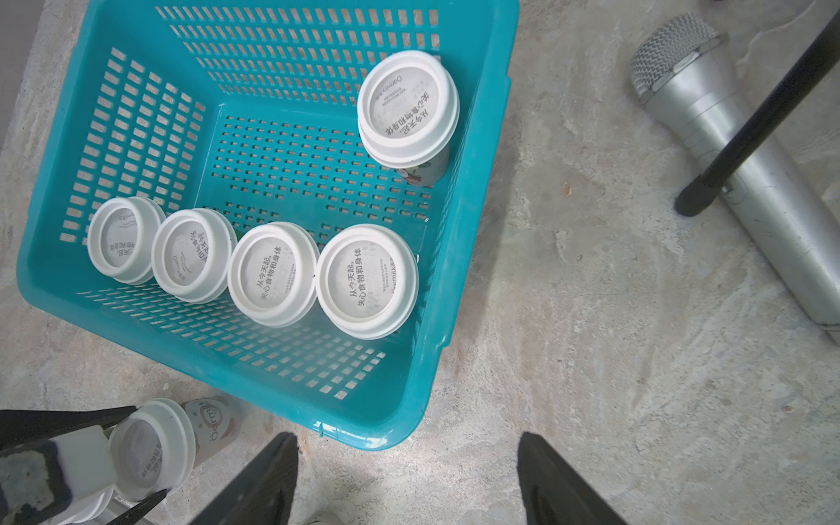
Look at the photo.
If the yogurt cup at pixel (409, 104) were slid straight toward the silver microphone, would it move left or right across the image? Answer: right
In a swap of the yogurt cup and the silver microphone, is the yogurt cup's trip across the image toward the left or right? Answer: right
